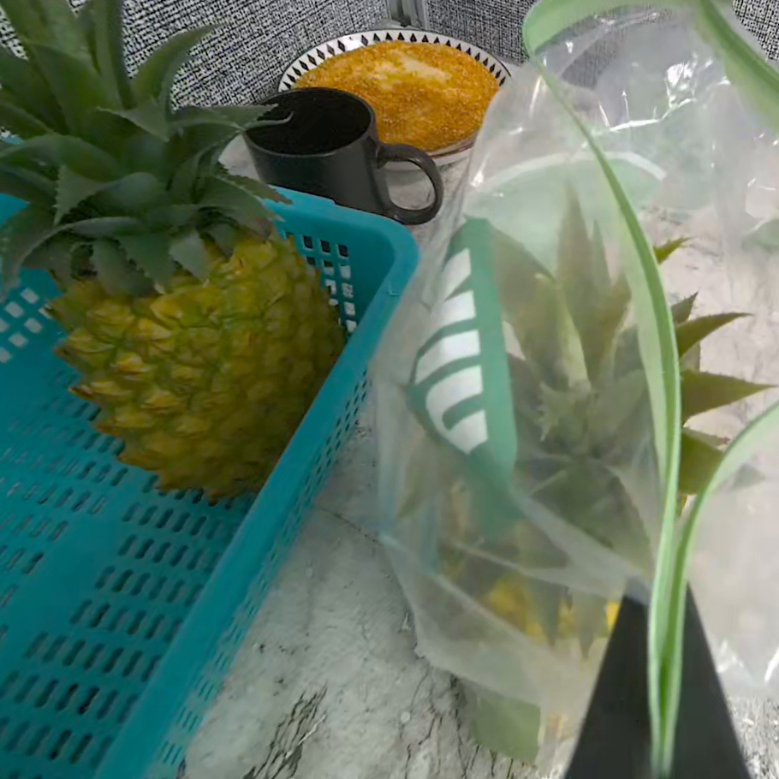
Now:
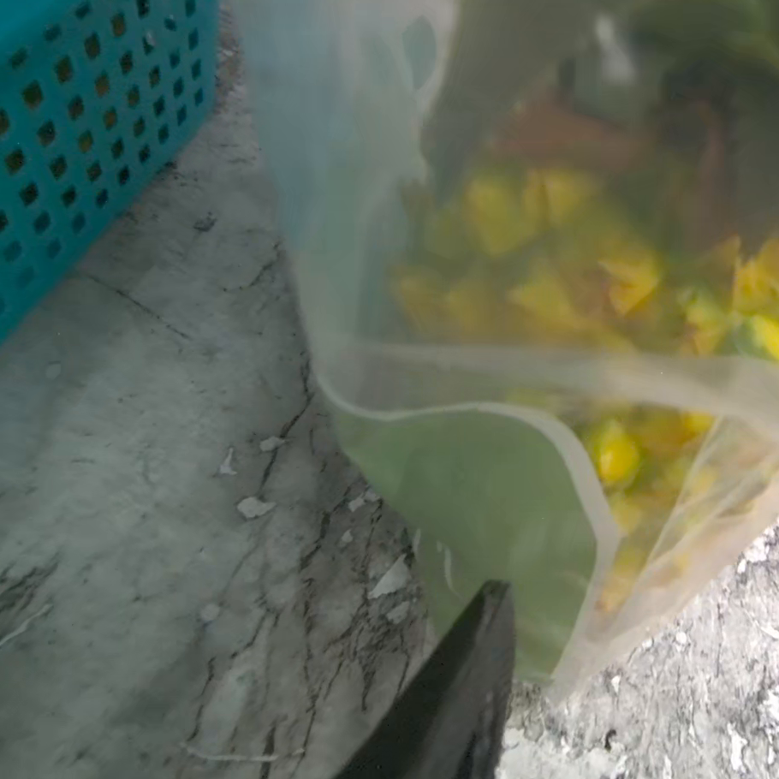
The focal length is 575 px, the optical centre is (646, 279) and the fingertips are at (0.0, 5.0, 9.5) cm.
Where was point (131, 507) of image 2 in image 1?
[358, 654]
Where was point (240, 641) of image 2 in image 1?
[423, 734]
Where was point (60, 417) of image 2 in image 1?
[316, 600]
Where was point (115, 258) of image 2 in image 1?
[333, 493]
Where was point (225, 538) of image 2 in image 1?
[409, 670]
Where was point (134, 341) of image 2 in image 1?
[348, 547]
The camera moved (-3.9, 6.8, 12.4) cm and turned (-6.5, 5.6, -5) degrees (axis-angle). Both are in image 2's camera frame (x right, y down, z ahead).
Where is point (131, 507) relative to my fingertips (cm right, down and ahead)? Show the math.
Match in image 1: (358, 654)
Lens distortion: small
Corrected for the turn = (358, 654) rotated by (6.5, -5.6, 5) degrees = (276, 557)
Disparity in x = 276 - 131 = 145 px
Pixels from centre = 276 - 646 = -370 px
Depth = (focal length · move right - pixels from centre · move ahead) / disparity = (575 · (-3.9) - (-370) · 12.4) / 145 = (-2242.5 - (-4588)) / 145 = 2345.5 / 145 = 16.2 cm
Right of the camera ≈ -14.6 cm
Down from the camera ≈ 6.0 cm
From the fingertips = (right, down, depth) - fingertips = (-14.6, 6.0, 16.2) - (0.0, 5.0, 9.5) = (-14.6, 1.0, 6.7) cm
Would the fingertips close on that exact spot? no
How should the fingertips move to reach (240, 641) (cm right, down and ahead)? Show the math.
Match in image 1: (423, 734)
Lens distortion: small
Corrected for the turn = (423, 734) rotated by (6.5, -5.6, 5) degrees = (341, 631)
Disparity in x = 341 - 240 = 101 px
Pixels from centre = 341 - 646 = -305 px
Depth = (focal length · move right - pixels from centre · move ahead) / disparity = (575 · (-3.9) - (-305) · 12.4) / 101 = (-2242.5 - (-3782)) / 101 = 1539.5 / 101 = 15.2 cm
Right of the camera ≈ -10.8 cm
Down from the camera ≈ 9.0 cm
From the fingertips = (right, down, depth) - fingertips = (-10.8, 9.0, 15.2) - (0.0, 5.0, 9.5) = (-10.8, 4.0, 5.7) cm
Would the fingertips close on that exact spot? no
